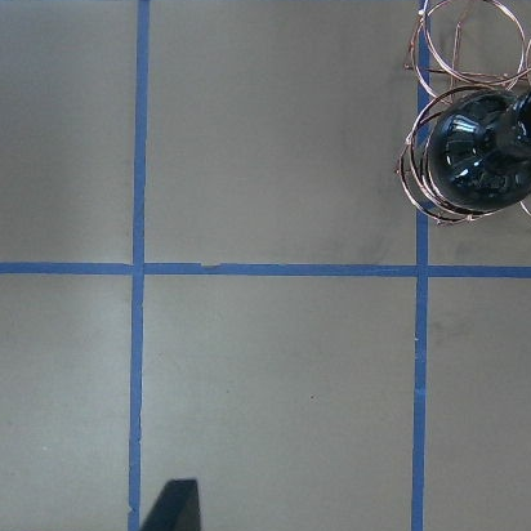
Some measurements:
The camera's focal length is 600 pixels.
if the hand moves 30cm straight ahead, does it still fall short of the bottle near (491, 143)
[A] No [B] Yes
A
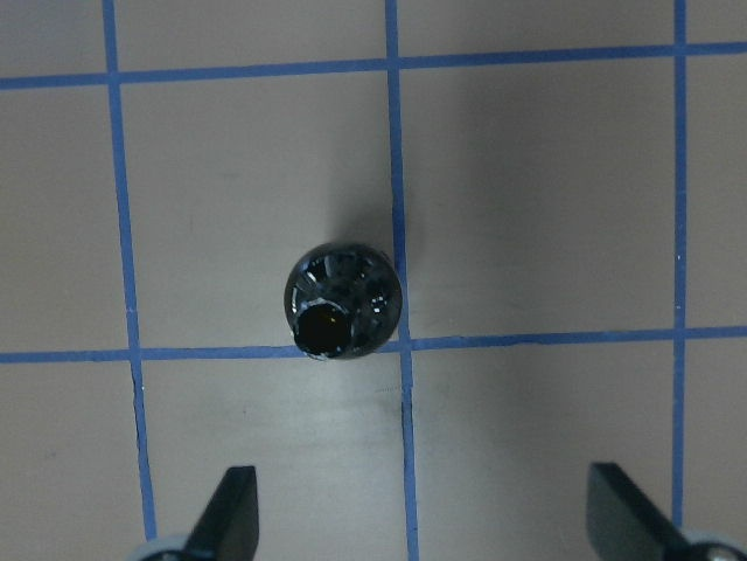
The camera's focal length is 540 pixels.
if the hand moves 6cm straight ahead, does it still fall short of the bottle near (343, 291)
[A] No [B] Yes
B
